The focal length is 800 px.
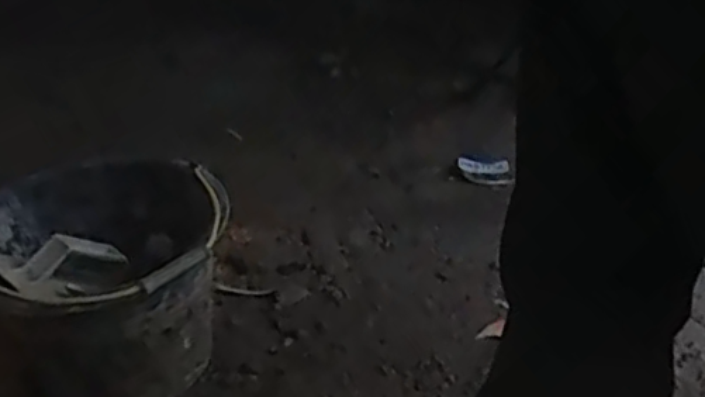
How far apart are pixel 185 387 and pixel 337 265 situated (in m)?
0.279

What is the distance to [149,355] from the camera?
31.95 inches

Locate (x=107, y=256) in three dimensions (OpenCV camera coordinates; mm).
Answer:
(-262, 63, 859)

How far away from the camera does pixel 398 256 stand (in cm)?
109.7

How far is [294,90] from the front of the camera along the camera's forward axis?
1612 mm

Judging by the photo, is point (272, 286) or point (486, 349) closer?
point (486, 349)

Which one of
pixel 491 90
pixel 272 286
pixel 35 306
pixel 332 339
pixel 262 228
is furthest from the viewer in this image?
pixel 491 90

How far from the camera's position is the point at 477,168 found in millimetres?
1309

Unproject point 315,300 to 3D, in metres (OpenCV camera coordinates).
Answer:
(-0.046, 0.129, 1.015)

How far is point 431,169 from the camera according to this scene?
1.291 meters

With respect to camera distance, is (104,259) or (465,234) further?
(465,234)

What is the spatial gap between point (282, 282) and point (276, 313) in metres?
0.070

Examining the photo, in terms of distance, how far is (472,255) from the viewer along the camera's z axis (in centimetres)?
107.8

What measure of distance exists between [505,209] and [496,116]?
0.790 ft

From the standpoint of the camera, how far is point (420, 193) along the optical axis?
1.232 m

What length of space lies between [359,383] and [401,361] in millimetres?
63

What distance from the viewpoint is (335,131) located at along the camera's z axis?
63.51 inches

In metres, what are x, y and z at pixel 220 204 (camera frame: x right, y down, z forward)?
(-0.141, 0.007, 0.859)

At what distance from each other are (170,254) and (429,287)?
38.4 centimetres

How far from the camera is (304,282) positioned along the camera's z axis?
3.447 ft

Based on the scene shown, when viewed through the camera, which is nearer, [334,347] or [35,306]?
[35,306]

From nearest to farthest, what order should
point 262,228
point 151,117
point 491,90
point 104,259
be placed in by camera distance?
1. point 104,259
2. point 262,228
3. point 491,90
4. point 151,117

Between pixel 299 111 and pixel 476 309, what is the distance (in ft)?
2.438
